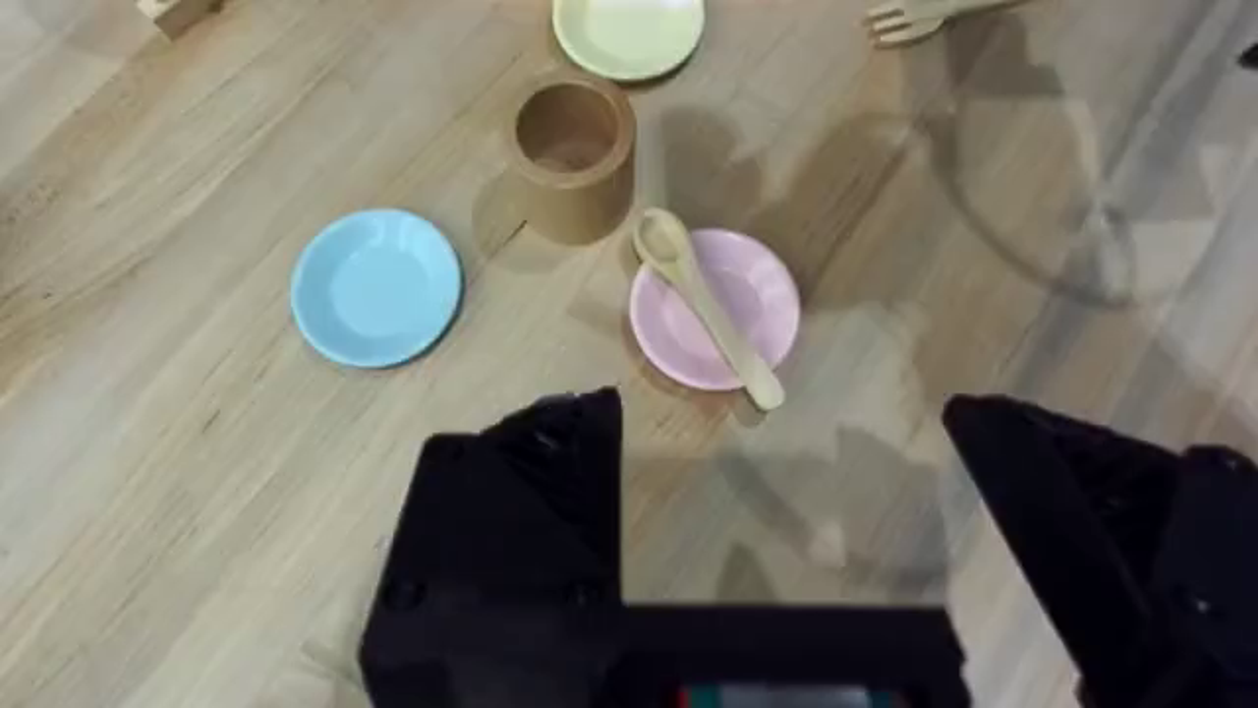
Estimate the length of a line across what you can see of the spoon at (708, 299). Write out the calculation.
Actual span ≈ 10.6 cm
Edge pixels: (643, 217), (783, 395)
Span in pixels = √((783 - 643)² + (395 - 217)²) = 226 px
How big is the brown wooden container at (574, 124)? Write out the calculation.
Actual span ≈ 7.5 cm
Edge pixels: (571, 71), (571, 240)
Span in pixels = 240 - 71 = 169 px
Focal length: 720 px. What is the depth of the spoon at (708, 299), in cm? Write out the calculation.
Depth = focal length · actual span / span in pixels = 720 · 10.6 / 226 = 33.8 cm
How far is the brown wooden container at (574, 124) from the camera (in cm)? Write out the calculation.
Depth = focal length · actual span / span in pixels = 720 · 7.5 / 169 = 32.0 cm
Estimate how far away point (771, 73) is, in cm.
38.0
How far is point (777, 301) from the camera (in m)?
0.337
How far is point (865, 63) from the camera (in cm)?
38.1
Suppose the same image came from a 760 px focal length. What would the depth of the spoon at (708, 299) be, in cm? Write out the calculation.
Depth = focal length · actual span / span in pixels = 760 · 10.6 / 226 = 35.6 cm
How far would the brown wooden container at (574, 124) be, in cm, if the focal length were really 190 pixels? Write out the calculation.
Depth = focal length · actual span / span in pixels = 190 · 7.5 / 169 = 8.4 cm
